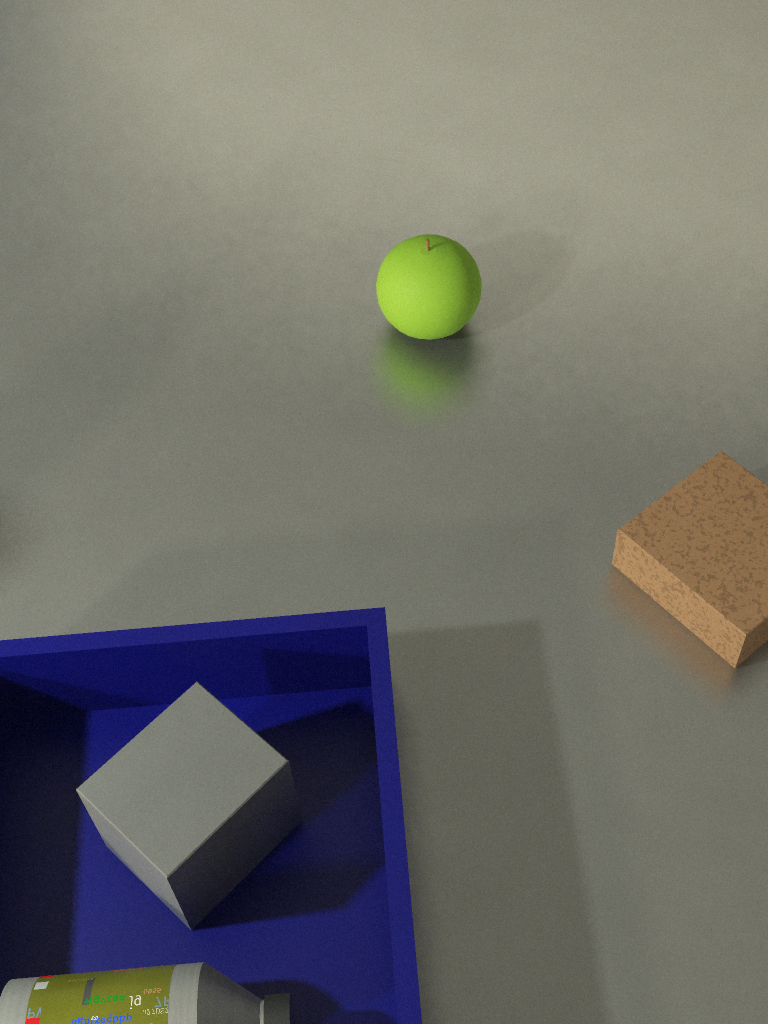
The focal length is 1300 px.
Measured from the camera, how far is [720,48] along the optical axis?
120.6 centimetres

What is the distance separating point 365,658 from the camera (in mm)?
790

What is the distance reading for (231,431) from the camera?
952mm

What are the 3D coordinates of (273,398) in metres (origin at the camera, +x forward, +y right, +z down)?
(0.970, -0.082, -0.084)

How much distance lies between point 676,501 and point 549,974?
0.309 meters

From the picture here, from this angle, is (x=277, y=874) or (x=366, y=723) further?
(x=366, y=723)

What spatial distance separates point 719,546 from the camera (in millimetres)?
825

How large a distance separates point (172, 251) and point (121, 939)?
1.866ft

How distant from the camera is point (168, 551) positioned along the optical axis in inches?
35.04

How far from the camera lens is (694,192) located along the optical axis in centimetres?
108.7

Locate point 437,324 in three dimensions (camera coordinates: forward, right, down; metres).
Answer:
(0.959, 0.039, -0.138)

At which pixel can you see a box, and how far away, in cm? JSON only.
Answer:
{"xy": [706, 556], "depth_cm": 82.1}

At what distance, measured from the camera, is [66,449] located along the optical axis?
949mm

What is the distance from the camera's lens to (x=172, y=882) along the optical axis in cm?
67.4

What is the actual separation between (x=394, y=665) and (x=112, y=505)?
23.9 cm

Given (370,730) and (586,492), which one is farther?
(586,492)

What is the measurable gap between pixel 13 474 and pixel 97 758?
0.802ft

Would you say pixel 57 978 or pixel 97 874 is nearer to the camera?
pixel 57 978
